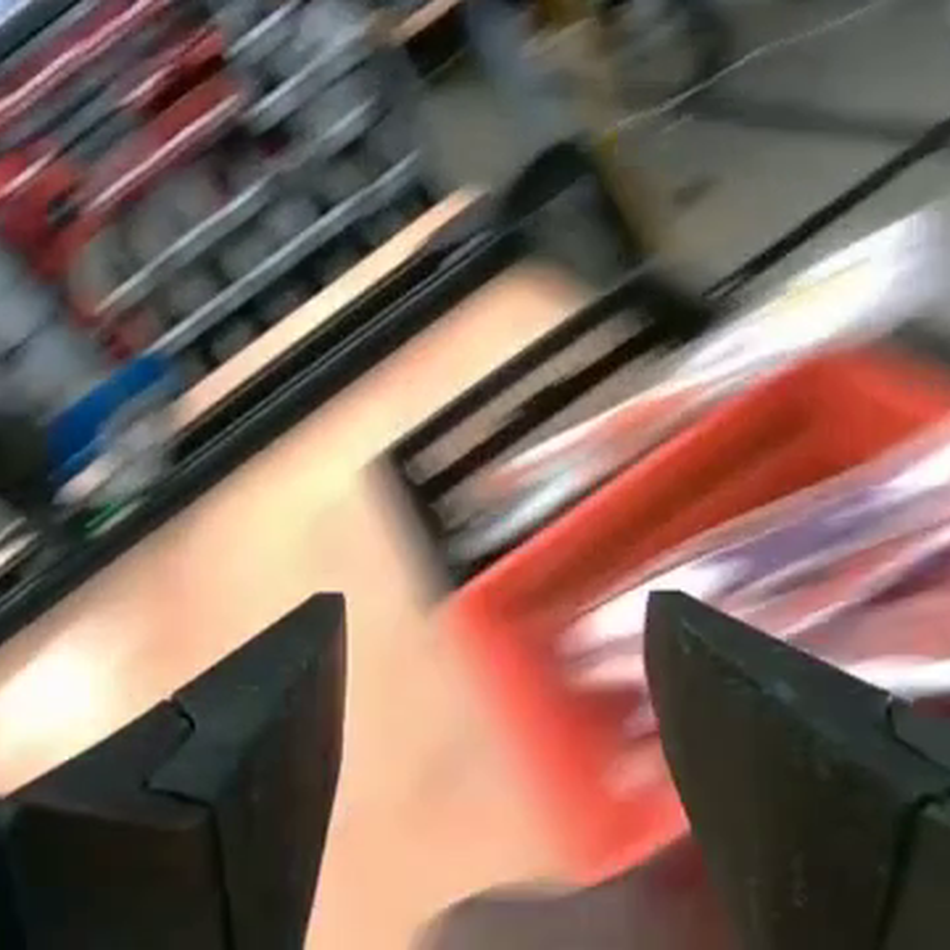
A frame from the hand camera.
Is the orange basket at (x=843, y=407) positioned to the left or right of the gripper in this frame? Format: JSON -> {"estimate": "right"}
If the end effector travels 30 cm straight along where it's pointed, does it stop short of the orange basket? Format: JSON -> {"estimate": false}
